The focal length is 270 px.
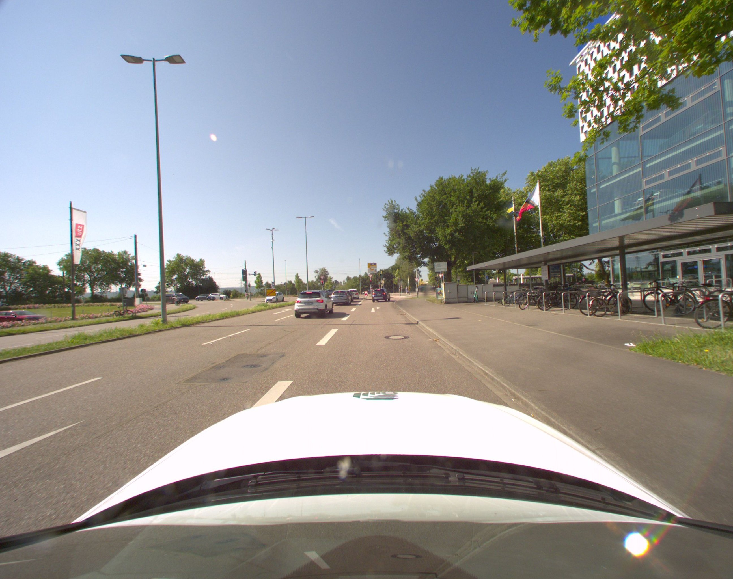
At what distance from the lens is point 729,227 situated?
699 cm

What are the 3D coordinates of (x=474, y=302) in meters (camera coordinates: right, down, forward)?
(7.65, 1.09, 20.45)

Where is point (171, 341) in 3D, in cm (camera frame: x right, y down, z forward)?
(-638, 171, 875)

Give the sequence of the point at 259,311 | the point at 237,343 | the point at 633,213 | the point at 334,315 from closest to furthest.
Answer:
the point at 237,343 → the point at 334,315 → the point at 259,311 → the point at 633,213

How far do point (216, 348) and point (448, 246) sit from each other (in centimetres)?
1767

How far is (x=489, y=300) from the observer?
2113cm

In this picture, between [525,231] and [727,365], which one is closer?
[727,365]

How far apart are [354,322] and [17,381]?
9.51 metres

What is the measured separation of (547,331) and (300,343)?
7029 millimetres

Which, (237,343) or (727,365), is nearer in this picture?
(727,365)

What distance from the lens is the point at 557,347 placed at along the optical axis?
5.86m

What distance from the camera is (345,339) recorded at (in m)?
8.36

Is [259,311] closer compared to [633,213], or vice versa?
[259,311]

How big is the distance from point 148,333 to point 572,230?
164 feet

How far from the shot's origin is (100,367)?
5.77 m

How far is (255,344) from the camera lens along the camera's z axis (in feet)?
26.1

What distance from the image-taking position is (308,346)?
298 inches

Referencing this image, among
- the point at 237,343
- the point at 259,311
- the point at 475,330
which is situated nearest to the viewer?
the point at 237,343

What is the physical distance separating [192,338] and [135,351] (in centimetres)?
204

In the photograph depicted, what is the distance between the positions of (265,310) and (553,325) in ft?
63.2

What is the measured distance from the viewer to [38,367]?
5.98 m

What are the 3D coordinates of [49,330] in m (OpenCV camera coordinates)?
(-21.66, 2.84, 18.42)

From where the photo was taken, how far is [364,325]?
38.6 feet
